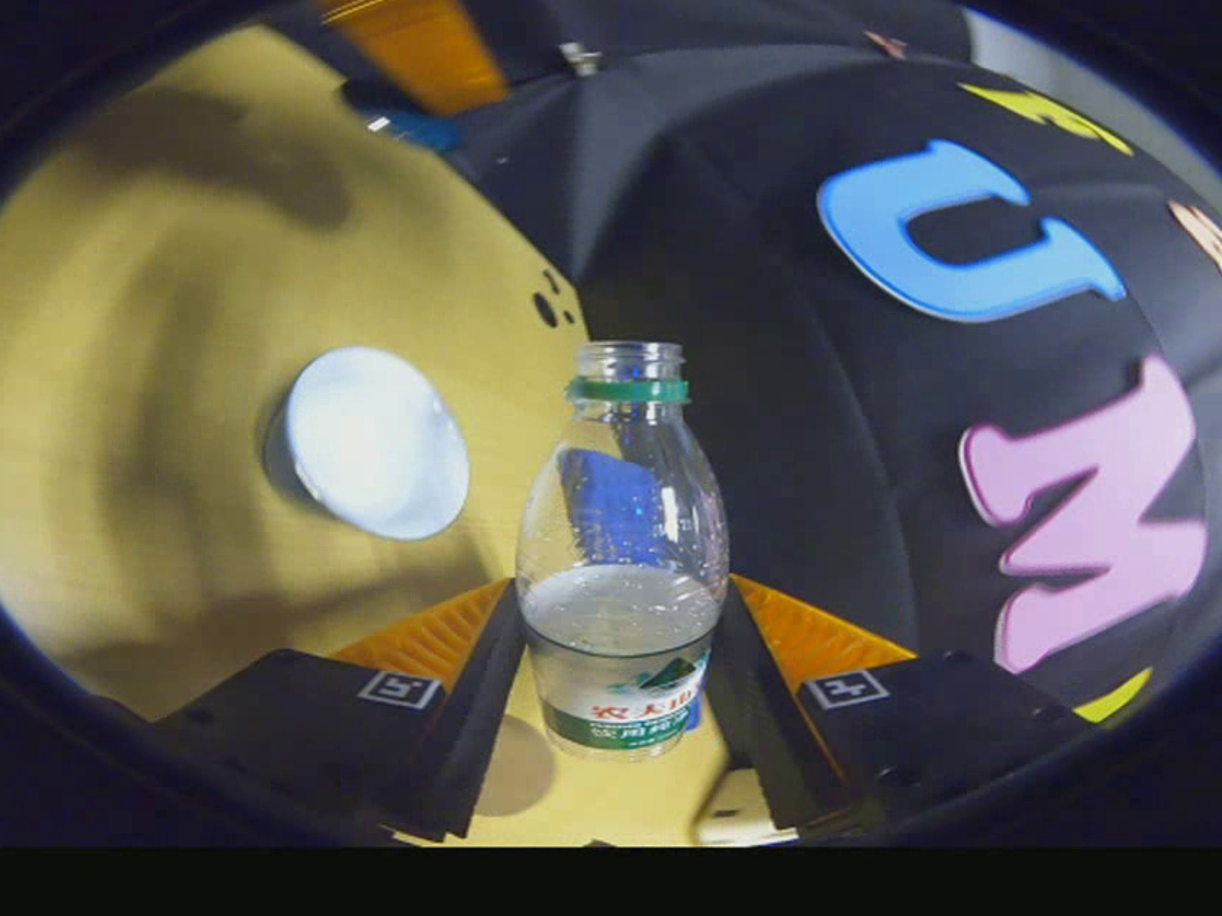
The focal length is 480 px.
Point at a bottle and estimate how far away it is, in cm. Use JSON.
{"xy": [622, 547], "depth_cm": 11.4}
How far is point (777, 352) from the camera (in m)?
0.585
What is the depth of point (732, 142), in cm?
53.8
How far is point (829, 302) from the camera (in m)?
0.547
